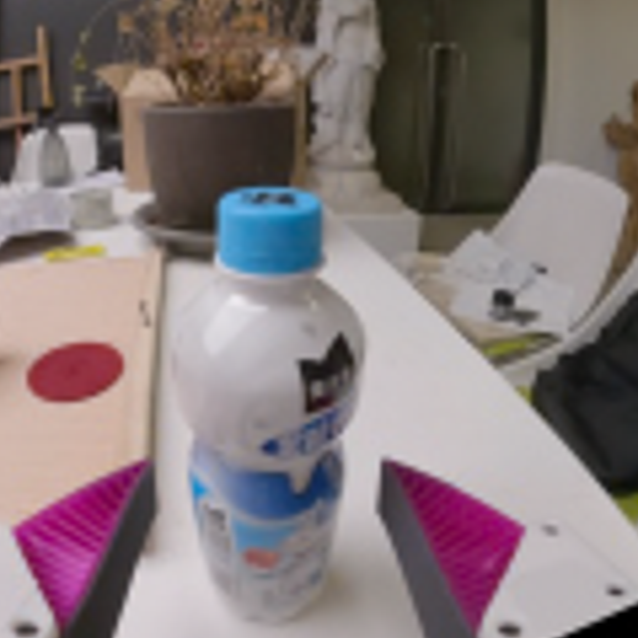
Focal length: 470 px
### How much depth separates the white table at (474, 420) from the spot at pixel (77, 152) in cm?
132.7 cm

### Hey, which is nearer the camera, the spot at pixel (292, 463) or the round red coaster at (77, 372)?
the spot at pixel (292, 463)

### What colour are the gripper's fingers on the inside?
They are magenta with dark grey edges.

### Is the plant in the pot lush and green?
No, it looks brown and dry.

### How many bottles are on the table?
There is one bottle on the table.

